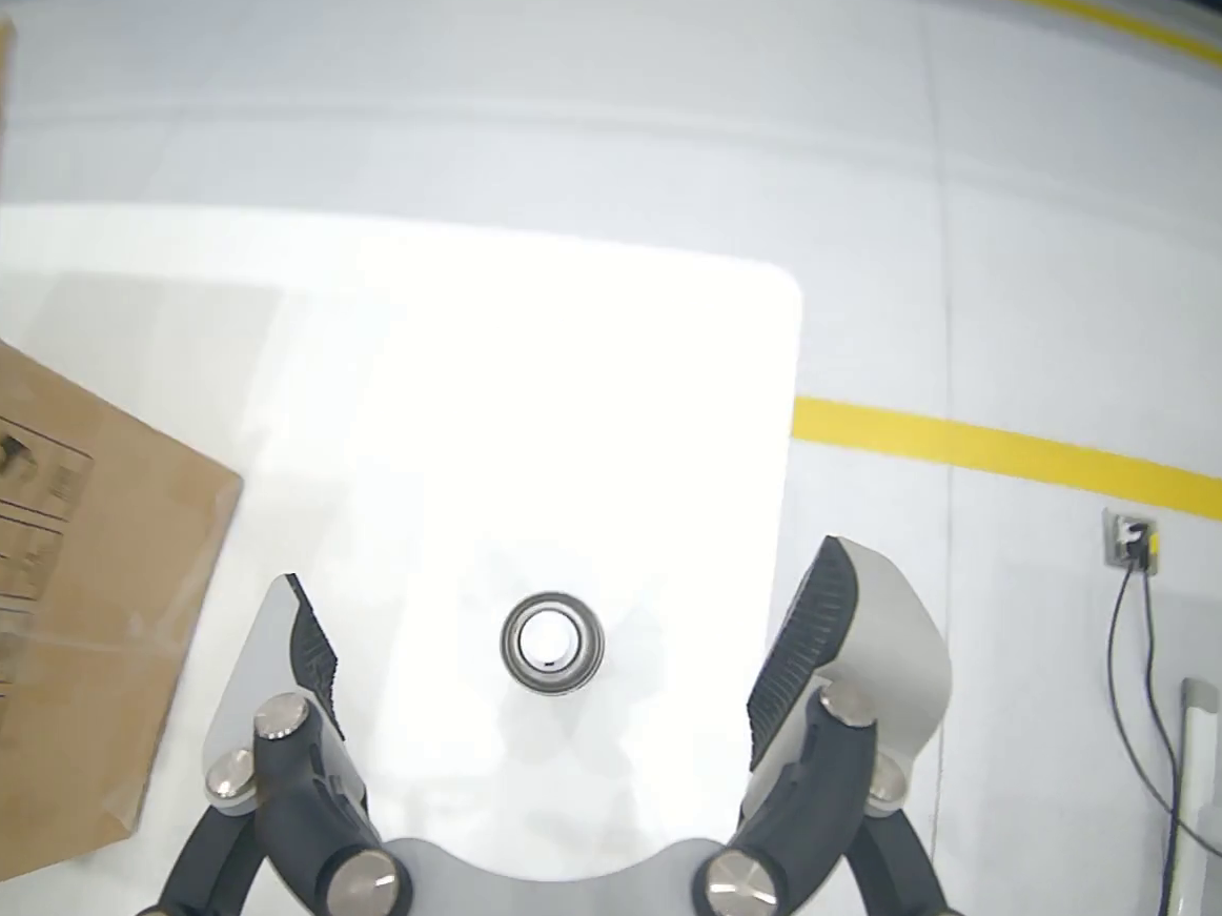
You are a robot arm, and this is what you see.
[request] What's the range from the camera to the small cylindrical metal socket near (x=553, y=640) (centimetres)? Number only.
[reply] 19.7
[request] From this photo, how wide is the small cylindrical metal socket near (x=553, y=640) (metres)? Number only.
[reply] 0.042
